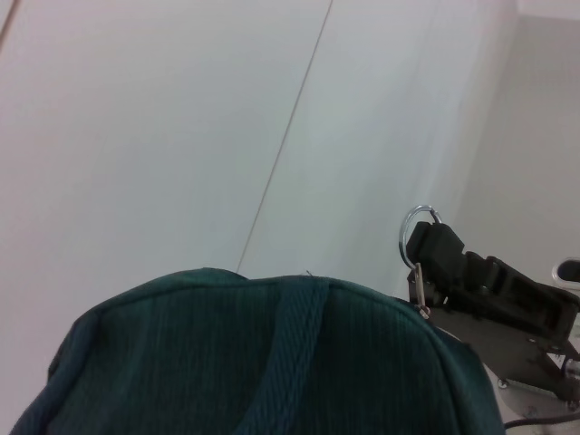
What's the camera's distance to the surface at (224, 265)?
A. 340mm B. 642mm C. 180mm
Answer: B
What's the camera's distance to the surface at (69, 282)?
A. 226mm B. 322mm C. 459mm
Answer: C
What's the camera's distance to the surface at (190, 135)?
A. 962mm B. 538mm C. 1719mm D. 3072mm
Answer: B
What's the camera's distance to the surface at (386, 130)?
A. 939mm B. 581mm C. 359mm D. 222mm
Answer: A
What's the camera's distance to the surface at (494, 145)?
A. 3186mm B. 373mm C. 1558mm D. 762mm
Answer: C
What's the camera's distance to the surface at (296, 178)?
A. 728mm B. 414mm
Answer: A
